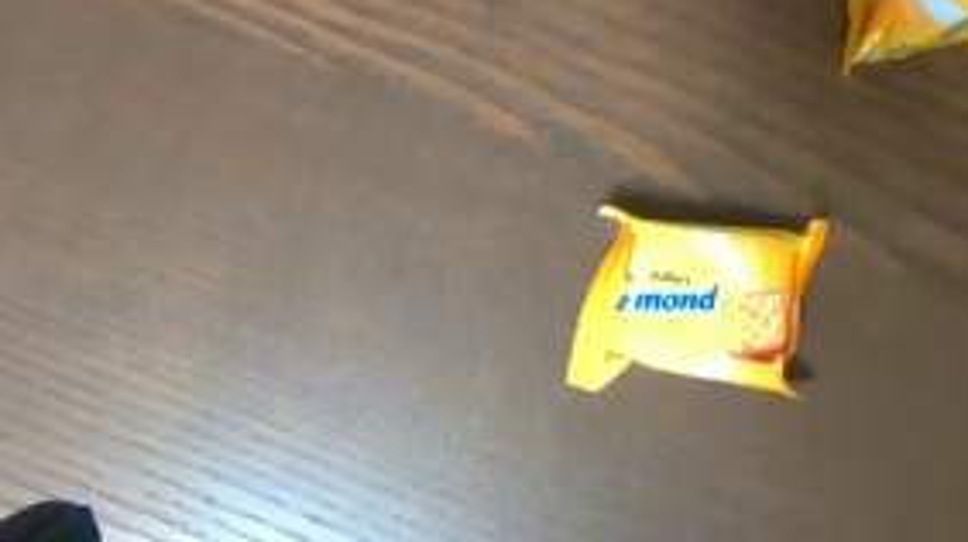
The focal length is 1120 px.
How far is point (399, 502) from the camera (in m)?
0.375
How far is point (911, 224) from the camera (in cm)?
39.8
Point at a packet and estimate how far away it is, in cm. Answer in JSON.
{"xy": [691, 310], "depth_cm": 36.3}
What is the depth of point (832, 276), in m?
0.393
